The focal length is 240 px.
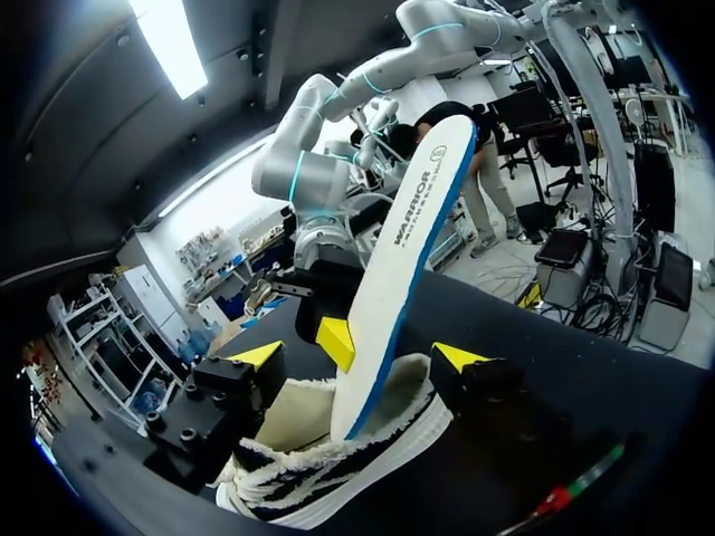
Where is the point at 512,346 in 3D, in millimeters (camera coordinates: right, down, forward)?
(144, 80, 180)

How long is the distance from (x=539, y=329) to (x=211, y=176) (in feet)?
16.447

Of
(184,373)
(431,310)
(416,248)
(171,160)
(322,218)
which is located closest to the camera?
(416,248)

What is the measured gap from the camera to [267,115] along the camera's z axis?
3.738 meters

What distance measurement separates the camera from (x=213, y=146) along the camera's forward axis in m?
3.480

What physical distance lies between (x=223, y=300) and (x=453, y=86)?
25.063 feet

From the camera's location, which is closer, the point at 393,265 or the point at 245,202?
the point at 393,265

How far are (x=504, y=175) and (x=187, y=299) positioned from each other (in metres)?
5.806

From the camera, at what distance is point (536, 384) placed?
0.435 feet

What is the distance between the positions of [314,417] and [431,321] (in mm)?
178

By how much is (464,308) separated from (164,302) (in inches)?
178.97

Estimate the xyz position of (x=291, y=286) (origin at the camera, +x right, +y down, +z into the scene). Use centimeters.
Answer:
(-6.9, 2.4, 23.0)

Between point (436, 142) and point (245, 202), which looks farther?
point (245, 202)

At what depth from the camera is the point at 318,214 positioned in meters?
0.368

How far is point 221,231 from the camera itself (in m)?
4.122

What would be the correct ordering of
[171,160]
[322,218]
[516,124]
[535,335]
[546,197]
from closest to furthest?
1. [535,335]
2. [322,218]
3. [516,124]
4. [546,197]
5. [171,160]

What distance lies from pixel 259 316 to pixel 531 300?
139.0 cm

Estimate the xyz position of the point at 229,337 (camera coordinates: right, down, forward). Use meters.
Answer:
(-0.864, 0.499, 1.339)

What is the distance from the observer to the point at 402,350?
26.4cm

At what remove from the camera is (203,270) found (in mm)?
3991

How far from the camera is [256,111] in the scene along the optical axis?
3.617m

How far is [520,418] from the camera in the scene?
0.157 ft

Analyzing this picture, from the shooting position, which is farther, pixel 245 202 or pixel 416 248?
pixel 245 202
